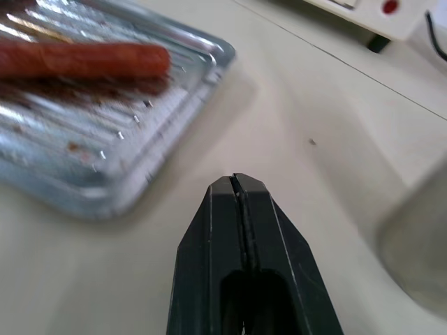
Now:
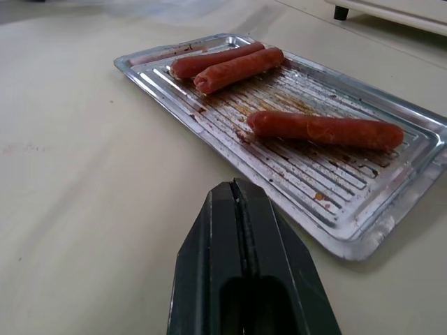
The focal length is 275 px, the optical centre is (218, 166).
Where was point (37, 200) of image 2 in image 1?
out of view
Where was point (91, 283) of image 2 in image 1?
out of view
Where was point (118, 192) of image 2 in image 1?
out of view
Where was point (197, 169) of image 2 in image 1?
out of view
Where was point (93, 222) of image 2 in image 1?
out of view
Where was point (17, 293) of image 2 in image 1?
out of view
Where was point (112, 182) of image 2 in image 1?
out of view
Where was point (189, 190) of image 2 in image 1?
out of view
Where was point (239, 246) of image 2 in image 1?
on the gripper
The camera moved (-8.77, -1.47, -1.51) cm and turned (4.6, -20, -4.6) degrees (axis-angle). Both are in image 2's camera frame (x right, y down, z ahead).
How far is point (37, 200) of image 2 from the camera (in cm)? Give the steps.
Match in image 1: out of view, so can't triangulate
Depth ≈ 13.8 cm
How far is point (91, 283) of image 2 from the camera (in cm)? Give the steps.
Match in image 1: out of view, so can't triangulate
Depth ≈ 10.9 cm
